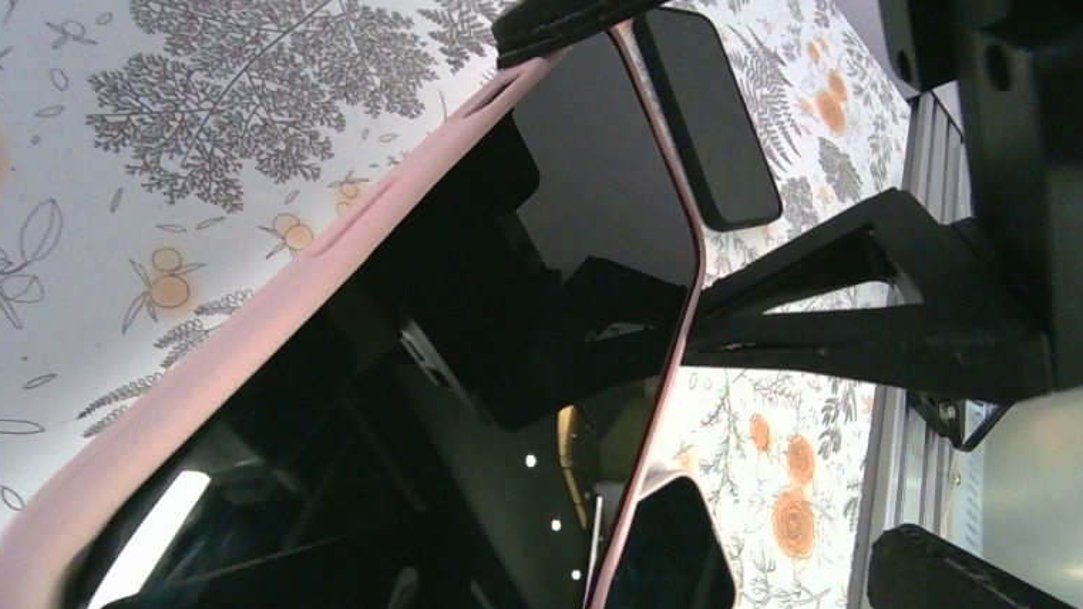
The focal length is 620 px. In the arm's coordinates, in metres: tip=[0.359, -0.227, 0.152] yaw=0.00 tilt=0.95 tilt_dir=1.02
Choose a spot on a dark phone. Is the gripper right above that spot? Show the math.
Dark phone: at (706, 113)
Where the gripper would land: (326, 558)
Gap right in the picture ≈ 0.202 m
Gap up in the picture ≈ 0.265 m
Picture right, in the arm's axes = (cos(yaw), sin(yaw)) = (cos(0.00), sin(0.00)) = (1.000, 0.000)
Picture up, in the arm's axes = (-sin(yaw), cos(yaw)) = (0.000, 1.000)
Move = gap right · picture right + gap up · picture up = 0.202 · (1.000, 0.000) + 0.265 · (0.000, 1.000) = (0.202, 0.265) m
New position = tip + move = (0.359, -0.227) + (0.202, 0.265) = (0.561, 0.038) m
Length of the move = √(0.202² + 0.265²) = 0.333 m
Lined up (within 0.02 m)? 0.333 ≥ 0.02, so no
